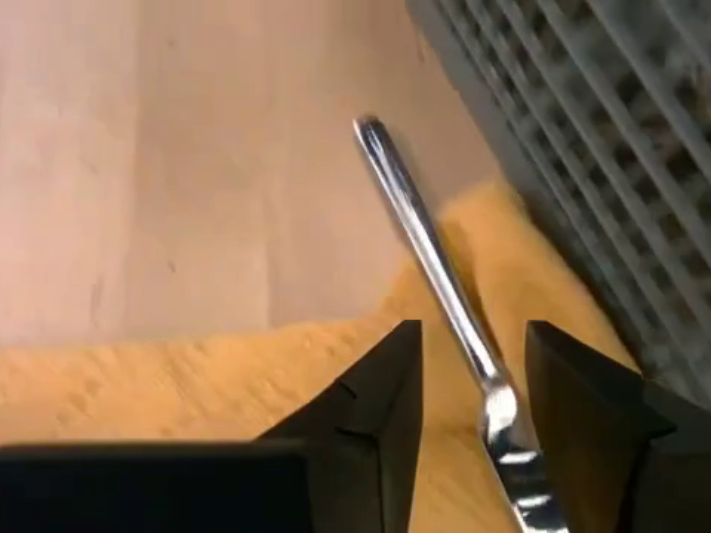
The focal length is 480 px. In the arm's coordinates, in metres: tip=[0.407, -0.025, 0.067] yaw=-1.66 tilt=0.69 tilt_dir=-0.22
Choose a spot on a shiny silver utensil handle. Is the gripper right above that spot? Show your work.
Shiny silver utensil handle: pixel (485, 361)
Going straight down, the gripper lands at: (439, 371)
Error right in the image ~ 0.014 m
Error up in the image ~ 0.002 m
Image right, in the arm's axes = (cos(yaw), sin(yaw)) = (cos(-1.66), sin(-1.66)) = (-0.089, -0.996)
Image up, in the arm's axes = (-sin(yaw), cos(yaw)) = (0.996, -0.089)
Move = error right * image right + error up * image up = 0.014 * (-0.089, -0.996) + 0.002 * (0.996, -0.089) = (0.001, -0.014) m
Target = tip + move = (0.407, -0.025) + (0.001, -0.014) = (0.408, -0.039) m
Distance to move = sqrt(0.001**2 + (-0.014)**2) = 0.014 m
Lined up (within 0.02 m)? 0.014 < 0.02, so yes
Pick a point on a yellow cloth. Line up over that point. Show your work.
Yellow cloth: pixel (209, 387)
Going straight down, the gripper lands at: (439, 371)
Error right in the image ~ -0.075 m
Error up in the image ~ -0.007 m
Image right, in the arm's axes = (cos(yaw), sin(yaw)) = (cos(-1.66), sin(-1.66)) = (-0.089, -0.996)
Image up, in the arm's axes = (-sin(yaw), cos(yaw)) = (0.996, -0.089)
Move = error right * image right + error up * image up = -0.075 * (-0.089, -0.996) + (-0.007) * (0.996, -0.089) = (0.000, 0.075) m
Target = tip + move = (0.407, -0.025) + (0.000, 0.075) = (0.407, 0.050) m
Distance to move = sqrt(0.000**2 + 0.075**2) = 0.075 m
Lined up before the move (within 0.02 m)? 0.075 >= 0.02, so no
